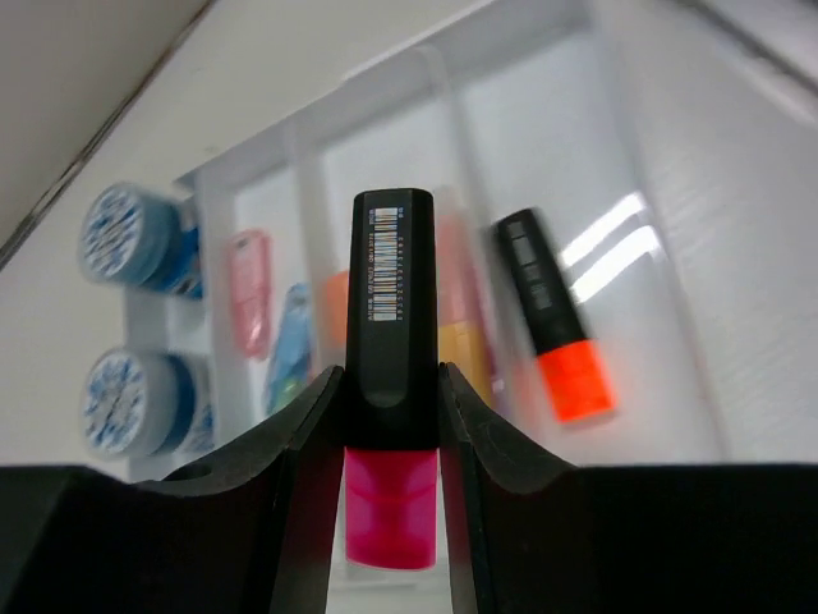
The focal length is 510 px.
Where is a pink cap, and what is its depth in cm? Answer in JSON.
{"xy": [390, 485], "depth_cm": 12.8}
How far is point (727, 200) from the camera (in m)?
0.223
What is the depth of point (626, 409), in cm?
22.6
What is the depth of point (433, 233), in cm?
15.0
